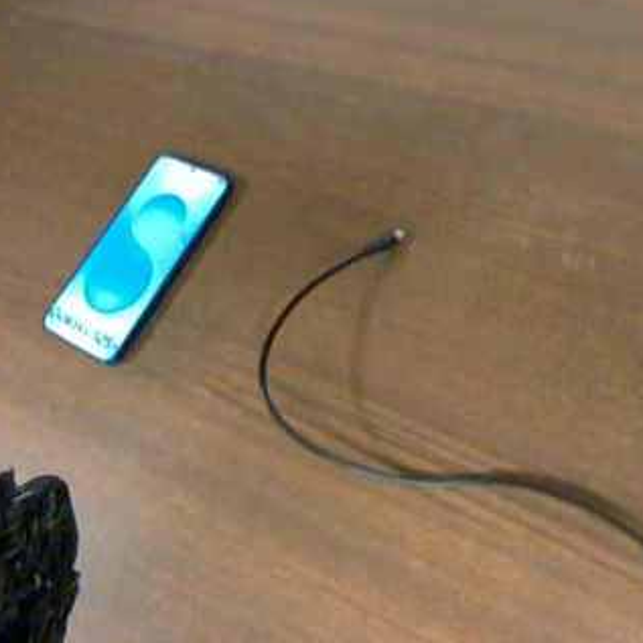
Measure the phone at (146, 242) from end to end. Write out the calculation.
Real size ≈ 15.8 cm
Opposite edges: (76, 345), (199, 166)
Size in the image = √((199 - 76)² + (345 - 166)²) = 217 px
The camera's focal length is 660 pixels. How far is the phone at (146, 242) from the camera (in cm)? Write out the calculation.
Distance from the camera = focal length · real size / size in the image = 660 · 15.8 / 217 = 48.1 cm
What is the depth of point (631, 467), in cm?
36.2
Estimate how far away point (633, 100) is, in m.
0.464
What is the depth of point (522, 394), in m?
0.391
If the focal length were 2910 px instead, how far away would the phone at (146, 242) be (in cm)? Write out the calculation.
Distance from the camera = focal length · real size / size in the image = 2910 · 15.8 / 217 = 211.9 cm
